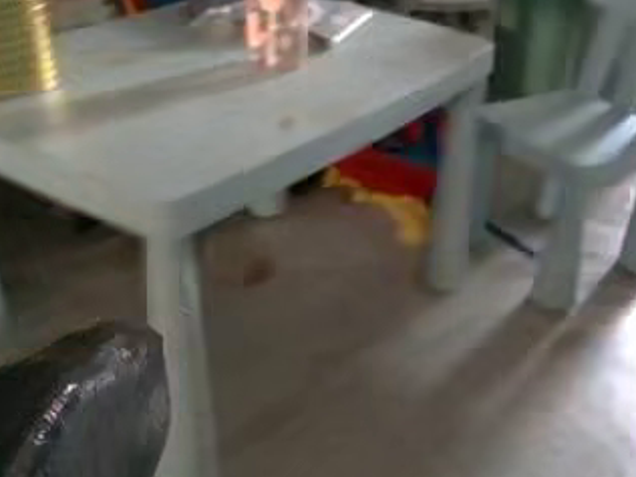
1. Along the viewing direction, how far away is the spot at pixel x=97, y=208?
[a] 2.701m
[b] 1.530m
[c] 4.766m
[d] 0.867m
d
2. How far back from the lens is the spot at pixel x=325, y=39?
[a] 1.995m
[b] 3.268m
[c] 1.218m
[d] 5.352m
c
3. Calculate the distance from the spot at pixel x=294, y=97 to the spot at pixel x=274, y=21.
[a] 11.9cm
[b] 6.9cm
a
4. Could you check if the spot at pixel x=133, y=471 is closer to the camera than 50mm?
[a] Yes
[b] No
b
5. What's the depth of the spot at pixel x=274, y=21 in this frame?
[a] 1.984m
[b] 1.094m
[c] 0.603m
b
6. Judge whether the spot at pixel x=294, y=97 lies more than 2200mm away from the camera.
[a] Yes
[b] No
b
